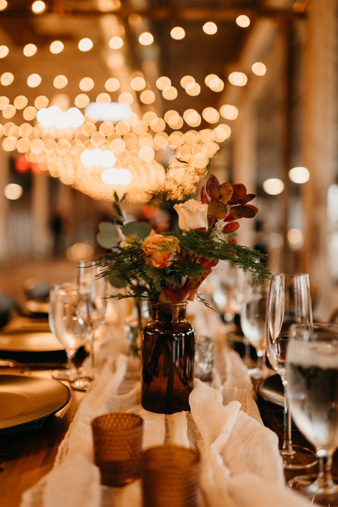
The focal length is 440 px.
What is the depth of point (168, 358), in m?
0.951
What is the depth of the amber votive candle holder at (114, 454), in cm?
64.6
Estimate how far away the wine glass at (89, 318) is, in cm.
125.0
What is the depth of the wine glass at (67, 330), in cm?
118.3
